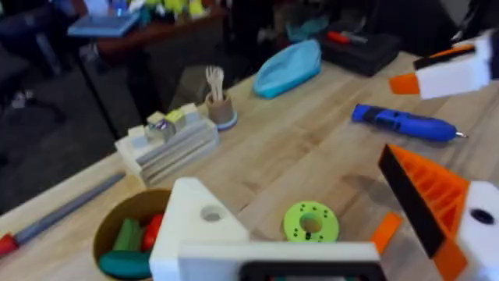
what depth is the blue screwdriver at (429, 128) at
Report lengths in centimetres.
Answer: 58.1 cm
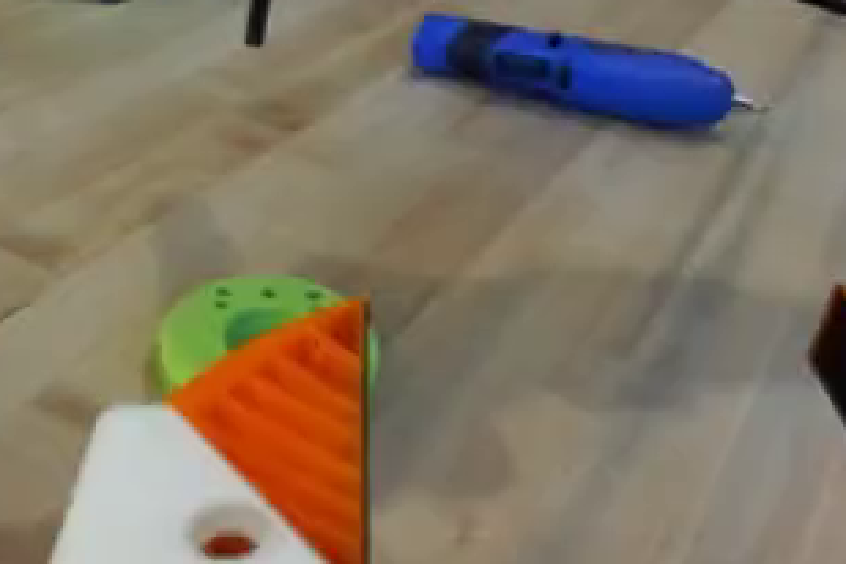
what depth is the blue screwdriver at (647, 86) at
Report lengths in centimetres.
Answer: 61.3 cm
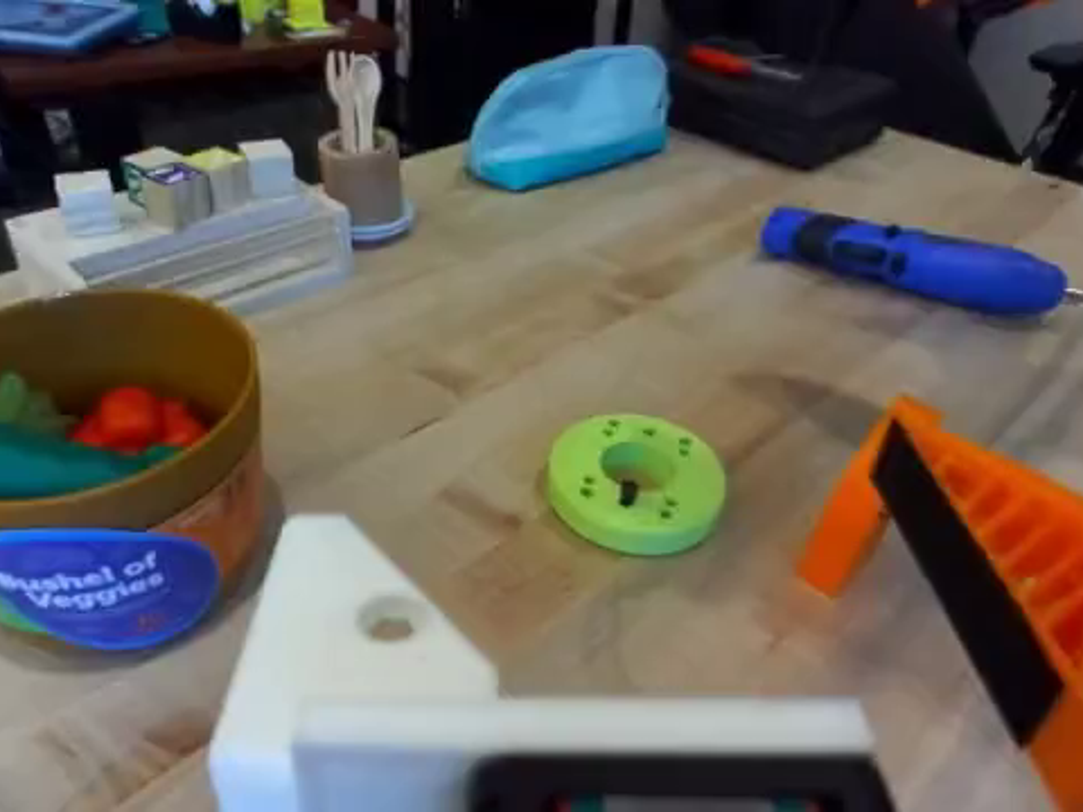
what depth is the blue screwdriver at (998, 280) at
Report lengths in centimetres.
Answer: 56.1 cm
